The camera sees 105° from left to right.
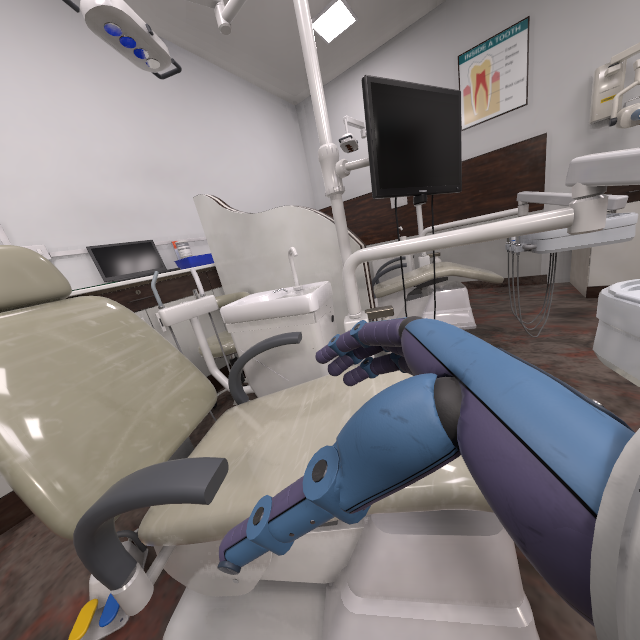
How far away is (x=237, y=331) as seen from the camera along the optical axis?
1023 millimetres

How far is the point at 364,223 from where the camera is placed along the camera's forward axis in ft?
11.01

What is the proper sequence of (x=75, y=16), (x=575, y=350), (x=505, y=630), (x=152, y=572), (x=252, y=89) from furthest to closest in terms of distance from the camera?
1. (x=252, y=89)
2. (x=75, y=16)
3. (x=575, y=350)
4. (x=152, y=572)
5. (x=505, y=630)

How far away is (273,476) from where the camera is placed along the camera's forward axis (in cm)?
47.9

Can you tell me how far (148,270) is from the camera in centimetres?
180.2

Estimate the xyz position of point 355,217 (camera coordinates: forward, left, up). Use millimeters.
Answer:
(3396, -496, 1433)

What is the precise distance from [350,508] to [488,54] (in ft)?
11.81

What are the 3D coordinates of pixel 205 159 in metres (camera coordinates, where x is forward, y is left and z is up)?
(2.288, 1.079, 1.512)

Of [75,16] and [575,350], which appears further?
[75,16]

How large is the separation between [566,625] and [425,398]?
0.90m

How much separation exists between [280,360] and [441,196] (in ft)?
9.27

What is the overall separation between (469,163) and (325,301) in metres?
2.69

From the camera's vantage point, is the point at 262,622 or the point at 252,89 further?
the point at 252,89

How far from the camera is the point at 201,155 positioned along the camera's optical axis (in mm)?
2257

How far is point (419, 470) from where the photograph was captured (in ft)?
0.25

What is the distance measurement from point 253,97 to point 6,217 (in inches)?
102.26

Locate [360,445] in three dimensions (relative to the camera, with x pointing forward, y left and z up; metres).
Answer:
(0.084, -0.014, -0.043)

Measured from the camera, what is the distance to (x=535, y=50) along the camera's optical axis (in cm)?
206.5

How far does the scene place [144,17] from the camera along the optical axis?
181.8 cm

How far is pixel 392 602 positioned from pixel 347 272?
914mm

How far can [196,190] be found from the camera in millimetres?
2217

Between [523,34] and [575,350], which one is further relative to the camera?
[523,34]

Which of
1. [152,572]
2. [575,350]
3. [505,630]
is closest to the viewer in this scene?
[505,630]
